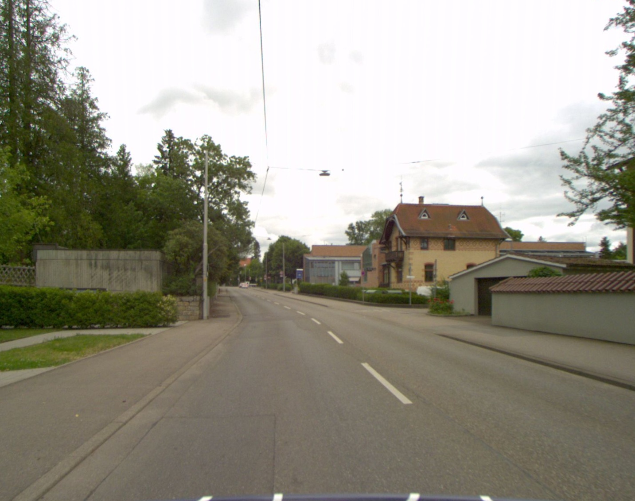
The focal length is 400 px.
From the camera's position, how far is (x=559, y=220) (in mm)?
19936

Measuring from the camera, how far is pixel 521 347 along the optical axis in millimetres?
11420

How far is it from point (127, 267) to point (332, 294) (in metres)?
28.2

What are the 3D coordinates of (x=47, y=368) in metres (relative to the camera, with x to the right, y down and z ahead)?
(-5.69, 2.46, 7.75)

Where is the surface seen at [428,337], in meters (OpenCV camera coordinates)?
(3.82, 3.11, 14.39)

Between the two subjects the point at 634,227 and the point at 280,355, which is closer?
the point at 280,355

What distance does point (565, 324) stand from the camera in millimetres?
12350

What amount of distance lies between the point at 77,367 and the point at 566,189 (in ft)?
67.0

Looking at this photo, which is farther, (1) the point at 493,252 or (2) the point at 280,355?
(1) the point at 493,252

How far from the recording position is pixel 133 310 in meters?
15.6

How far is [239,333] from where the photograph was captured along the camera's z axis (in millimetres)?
15426

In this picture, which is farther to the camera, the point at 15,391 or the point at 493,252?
the point at 493,252

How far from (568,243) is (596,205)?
183ft

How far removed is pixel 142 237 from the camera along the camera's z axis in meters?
40.8

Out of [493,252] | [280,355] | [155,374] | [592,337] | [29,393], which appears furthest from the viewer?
[493,252]

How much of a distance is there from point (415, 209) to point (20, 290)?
41972 millimetres

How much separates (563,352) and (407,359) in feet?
13.5

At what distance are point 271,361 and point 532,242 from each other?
219 ft

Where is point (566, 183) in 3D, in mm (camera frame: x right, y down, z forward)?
(10863, -2844, 19508)

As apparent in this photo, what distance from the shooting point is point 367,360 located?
30.7ft

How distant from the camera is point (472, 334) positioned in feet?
49.0

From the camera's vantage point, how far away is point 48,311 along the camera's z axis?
47.3 feet

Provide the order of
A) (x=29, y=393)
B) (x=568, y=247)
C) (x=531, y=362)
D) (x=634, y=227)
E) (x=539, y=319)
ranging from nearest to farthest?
(x=29, y=393), (x=531, y=362), (x=539, y=319), (x=634, y=227), (x=568, y=247)
